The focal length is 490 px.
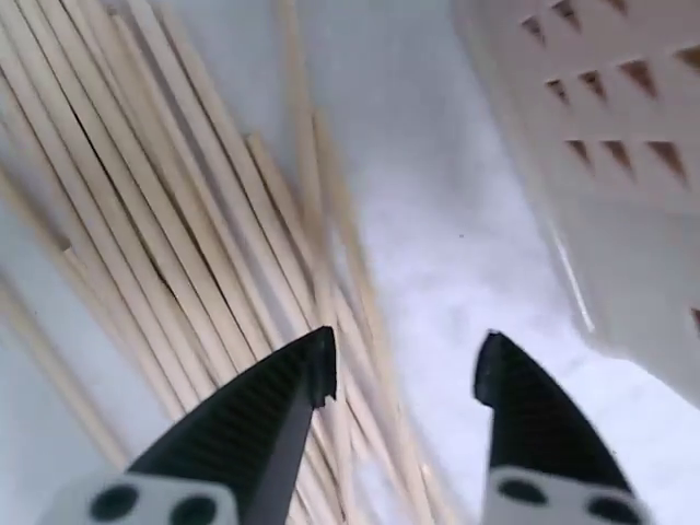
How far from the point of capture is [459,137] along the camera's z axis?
0.499 ft

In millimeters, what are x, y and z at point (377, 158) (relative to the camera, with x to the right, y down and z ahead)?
(5, -32, 152)

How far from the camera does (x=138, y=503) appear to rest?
0.235 ft

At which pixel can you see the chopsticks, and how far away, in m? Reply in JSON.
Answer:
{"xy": [143, 209], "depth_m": 0.150}

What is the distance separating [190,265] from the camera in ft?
0.508

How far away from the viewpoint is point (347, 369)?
0.168m

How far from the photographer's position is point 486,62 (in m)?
0.146

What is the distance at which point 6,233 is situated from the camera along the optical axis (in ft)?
0.485

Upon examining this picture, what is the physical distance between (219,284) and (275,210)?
3.1 centimetres

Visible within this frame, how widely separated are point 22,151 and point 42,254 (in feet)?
0.101

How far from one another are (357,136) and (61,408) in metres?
0.132

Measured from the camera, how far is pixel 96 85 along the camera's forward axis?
0.140 metres

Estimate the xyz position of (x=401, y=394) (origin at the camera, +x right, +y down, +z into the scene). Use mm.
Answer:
(14, 46, 173)

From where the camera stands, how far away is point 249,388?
0.104 m

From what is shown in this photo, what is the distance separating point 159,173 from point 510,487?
0.417ft

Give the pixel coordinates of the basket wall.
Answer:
(613,131)
